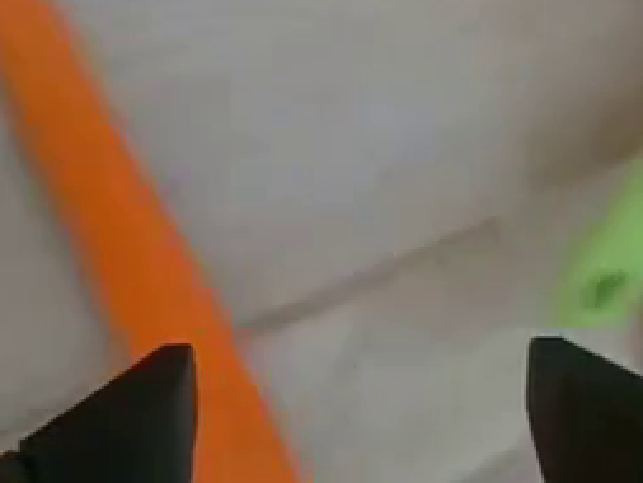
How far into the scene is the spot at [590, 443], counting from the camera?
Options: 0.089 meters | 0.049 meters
0.089 meters
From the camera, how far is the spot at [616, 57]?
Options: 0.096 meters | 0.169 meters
0.169 meters
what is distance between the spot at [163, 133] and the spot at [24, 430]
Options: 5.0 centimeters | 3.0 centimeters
5.0 centimeters
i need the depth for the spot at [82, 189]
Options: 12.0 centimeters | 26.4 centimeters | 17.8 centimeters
12.0 centimeters
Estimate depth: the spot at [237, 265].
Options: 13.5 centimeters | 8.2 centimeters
13.5 centimeters
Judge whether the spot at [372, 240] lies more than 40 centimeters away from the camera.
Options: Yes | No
No
